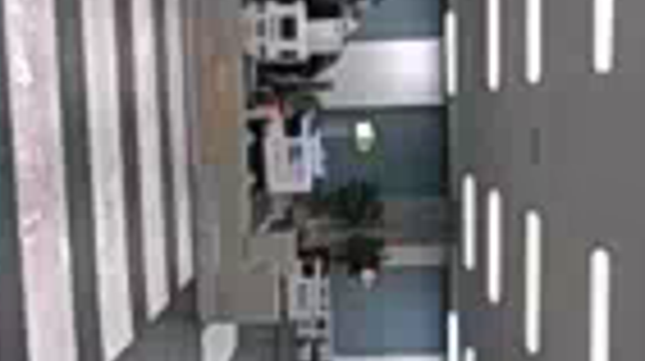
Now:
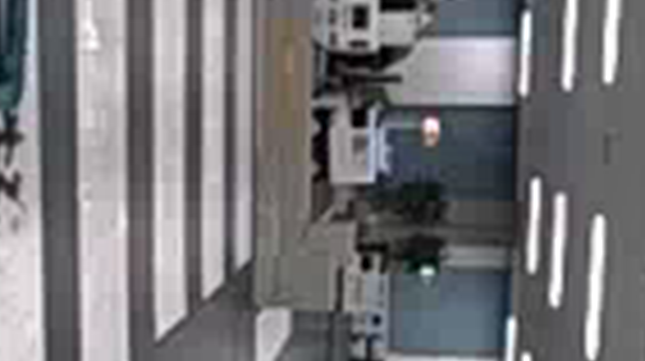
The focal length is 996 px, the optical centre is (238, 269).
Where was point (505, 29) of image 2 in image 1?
[430, 30]
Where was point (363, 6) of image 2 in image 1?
[290, 16]
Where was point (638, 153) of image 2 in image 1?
[566, 149]
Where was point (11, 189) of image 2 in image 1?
out of view
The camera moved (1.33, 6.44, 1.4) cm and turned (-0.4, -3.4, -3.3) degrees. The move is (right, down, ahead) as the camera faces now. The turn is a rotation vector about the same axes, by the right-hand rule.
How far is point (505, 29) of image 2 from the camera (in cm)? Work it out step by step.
In image 1: (430, 30)
Lens distortion: small
Corrected for the turn = (430, 30) rotated by (0.4, 3.4, 3.3) degrees = (506, 33)
Disparity in y = 33 - 29 = 4 px, too small to triangulate
Depth by eye ~ 1276.1 cm
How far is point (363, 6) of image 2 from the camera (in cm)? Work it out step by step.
In image 1: (290, 16)
Lens distortion: small
Corrected for the turn = (290, 16) rotated by (0.4, 3.4, 3.3) degrees = (364, 12)
Disparity in y = 12 - 6 = 6 px, too small to triangulate
Depth by eye ~ 883.4 cm
